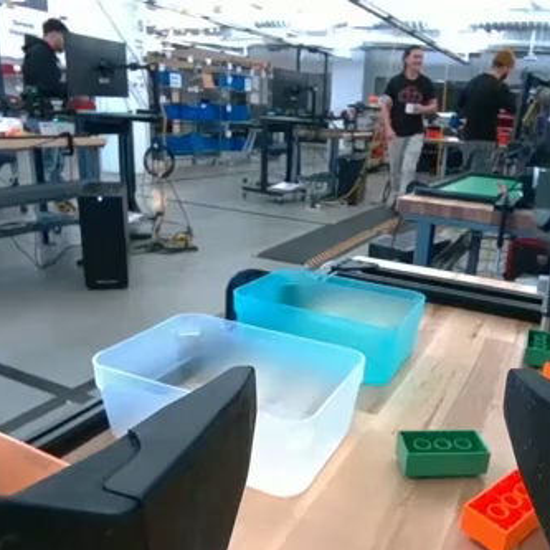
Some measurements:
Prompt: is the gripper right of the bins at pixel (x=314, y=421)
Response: Yes.

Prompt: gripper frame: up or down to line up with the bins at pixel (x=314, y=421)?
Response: Down.

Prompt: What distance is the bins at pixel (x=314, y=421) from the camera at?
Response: 347 mm.

